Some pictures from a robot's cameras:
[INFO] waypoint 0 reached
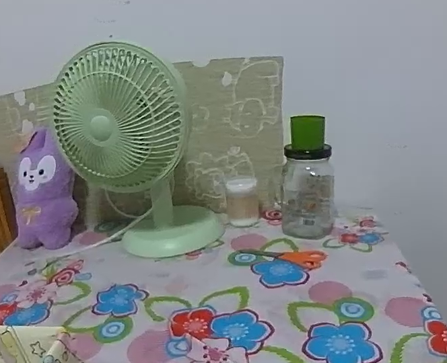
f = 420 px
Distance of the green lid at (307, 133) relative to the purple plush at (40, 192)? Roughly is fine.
46 centimetres.

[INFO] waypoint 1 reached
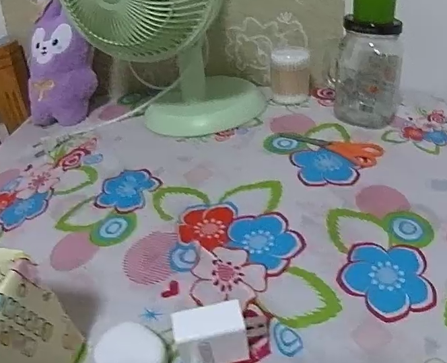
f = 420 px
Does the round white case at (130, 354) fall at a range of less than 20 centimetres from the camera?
No.

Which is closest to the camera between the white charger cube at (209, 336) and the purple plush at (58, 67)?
The white charger cube.

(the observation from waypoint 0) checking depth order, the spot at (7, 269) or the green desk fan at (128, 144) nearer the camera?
The green desk fan at (128, 144).

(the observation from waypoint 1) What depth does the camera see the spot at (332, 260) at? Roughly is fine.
33 centimetres.

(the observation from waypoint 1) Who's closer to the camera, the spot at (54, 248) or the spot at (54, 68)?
The spot at (54, 248).

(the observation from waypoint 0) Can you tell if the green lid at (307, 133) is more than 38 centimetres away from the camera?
Yes.

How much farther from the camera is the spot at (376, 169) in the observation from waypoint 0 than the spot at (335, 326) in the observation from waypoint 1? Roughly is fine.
46 centimetres.

